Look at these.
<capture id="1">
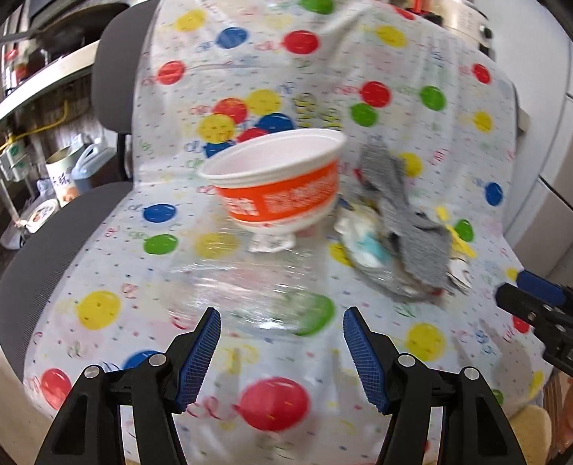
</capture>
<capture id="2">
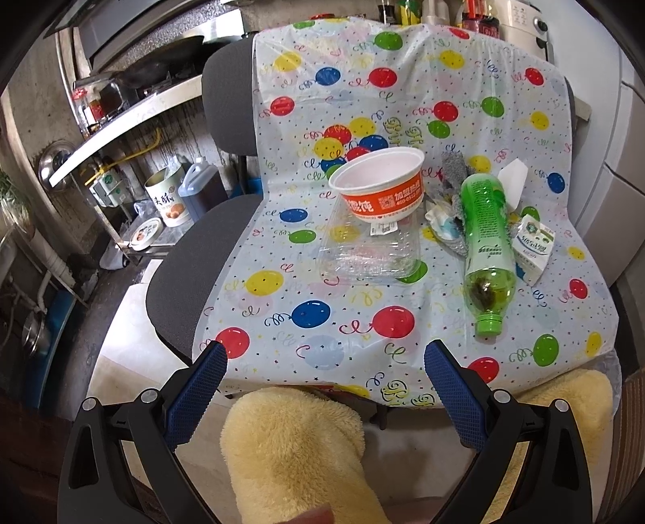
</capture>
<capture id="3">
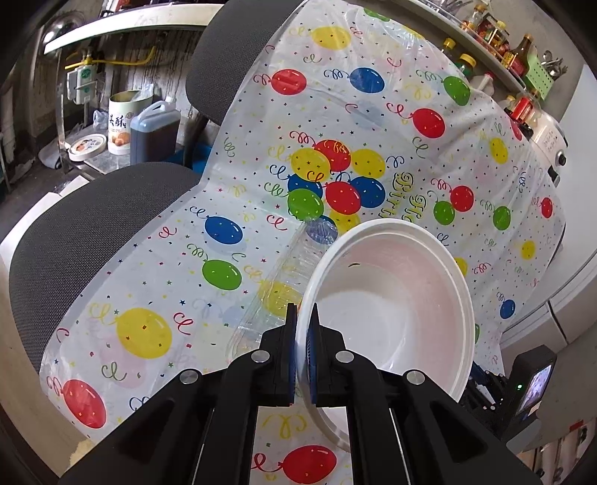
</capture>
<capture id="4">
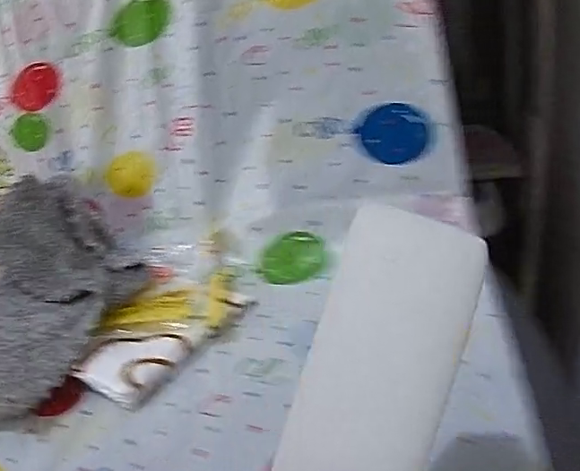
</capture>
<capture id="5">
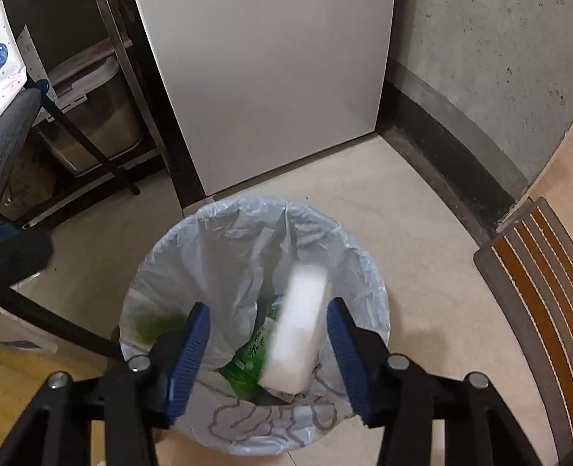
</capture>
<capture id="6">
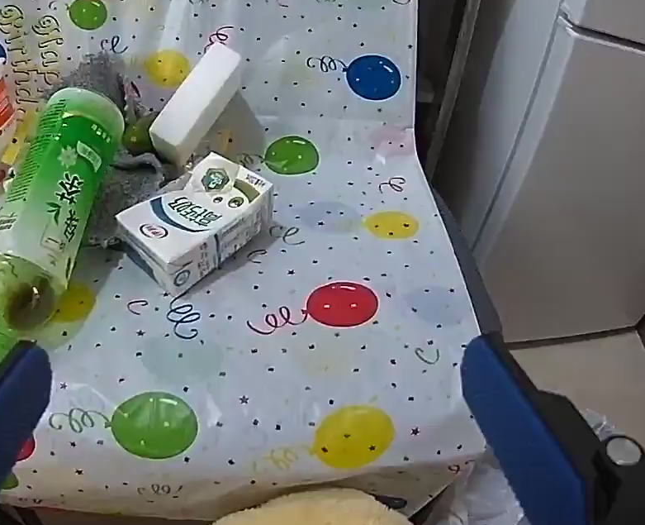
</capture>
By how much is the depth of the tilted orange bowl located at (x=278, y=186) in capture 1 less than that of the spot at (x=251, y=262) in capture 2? 0.182 metres
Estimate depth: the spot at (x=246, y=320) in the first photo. 0.177 metres
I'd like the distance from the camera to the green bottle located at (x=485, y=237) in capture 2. 0.244 metres
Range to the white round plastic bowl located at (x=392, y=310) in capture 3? 0.176 metres
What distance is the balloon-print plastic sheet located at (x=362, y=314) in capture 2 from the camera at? 0.280 metres
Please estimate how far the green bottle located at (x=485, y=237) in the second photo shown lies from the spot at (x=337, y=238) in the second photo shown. 0.212 metres
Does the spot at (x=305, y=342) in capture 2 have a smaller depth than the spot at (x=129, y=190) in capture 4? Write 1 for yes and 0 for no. 1
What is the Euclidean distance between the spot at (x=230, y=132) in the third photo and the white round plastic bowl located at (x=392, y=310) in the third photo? 0.294 metres
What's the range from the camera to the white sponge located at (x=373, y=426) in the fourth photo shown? 0.106 metres
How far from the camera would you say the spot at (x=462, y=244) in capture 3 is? 0.313 metres
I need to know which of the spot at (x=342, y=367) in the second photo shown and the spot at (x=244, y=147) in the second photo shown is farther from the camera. the spot at (x=244, y=147) in the second photo shown
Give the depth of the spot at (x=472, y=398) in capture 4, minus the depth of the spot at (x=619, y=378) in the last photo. -0.671 metres
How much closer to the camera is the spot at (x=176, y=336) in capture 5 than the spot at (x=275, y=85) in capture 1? 0.191 metres
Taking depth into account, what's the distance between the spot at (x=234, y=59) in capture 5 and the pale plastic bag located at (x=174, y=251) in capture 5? 0.342 metres
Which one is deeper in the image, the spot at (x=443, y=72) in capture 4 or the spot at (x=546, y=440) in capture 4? the spot at (x=443, y=72) in capture 4
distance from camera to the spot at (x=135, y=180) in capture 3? 0.254 metres
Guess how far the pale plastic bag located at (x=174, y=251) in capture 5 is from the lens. 0.311 metres
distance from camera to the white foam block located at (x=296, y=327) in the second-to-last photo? 0.381 metres
